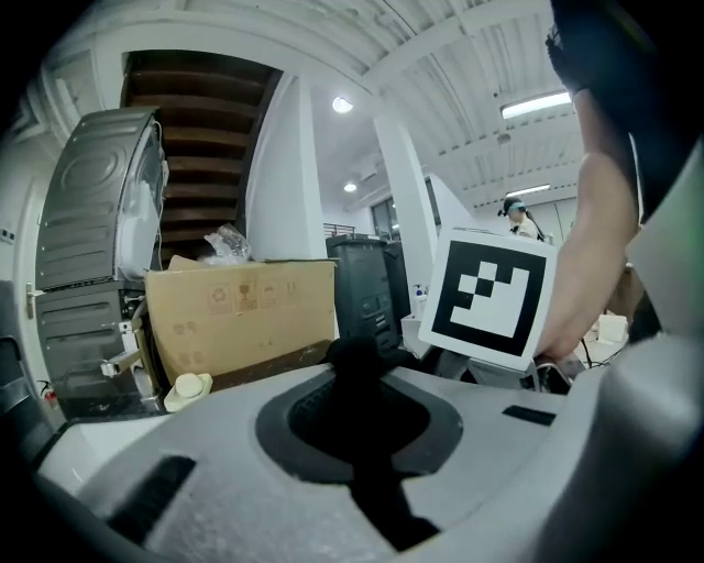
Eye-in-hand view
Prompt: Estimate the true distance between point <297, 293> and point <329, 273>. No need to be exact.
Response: About 0.13 m.

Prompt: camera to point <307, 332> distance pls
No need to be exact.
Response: About 0.49 m.

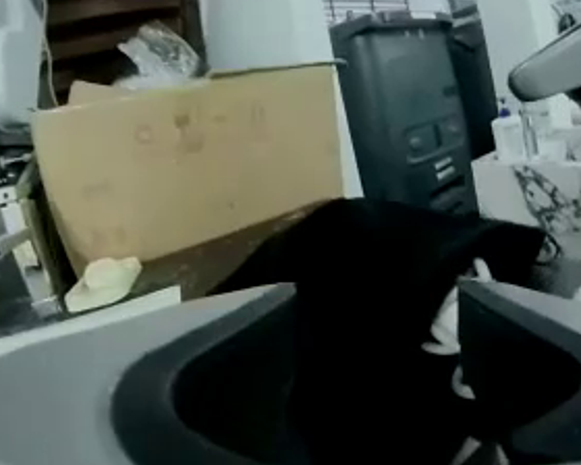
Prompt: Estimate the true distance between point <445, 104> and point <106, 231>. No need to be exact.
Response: About 1.14 m.

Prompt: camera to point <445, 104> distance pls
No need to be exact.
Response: About 1.03 m.

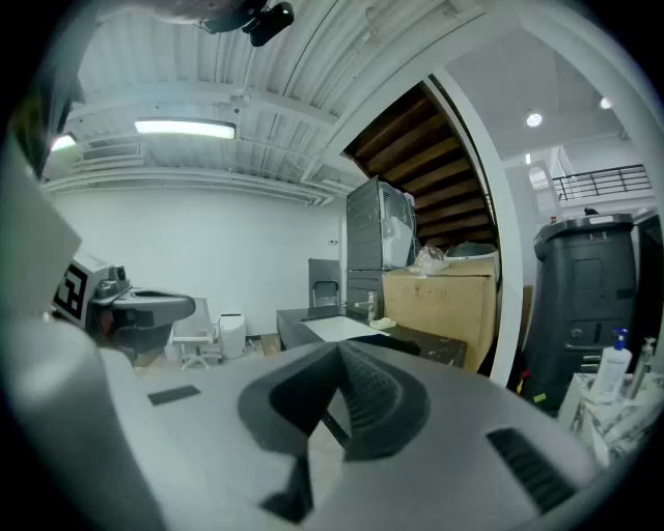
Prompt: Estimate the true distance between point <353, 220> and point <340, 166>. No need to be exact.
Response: About 1.12 m.

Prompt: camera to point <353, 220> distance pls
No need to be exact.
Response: About 1.56 m.

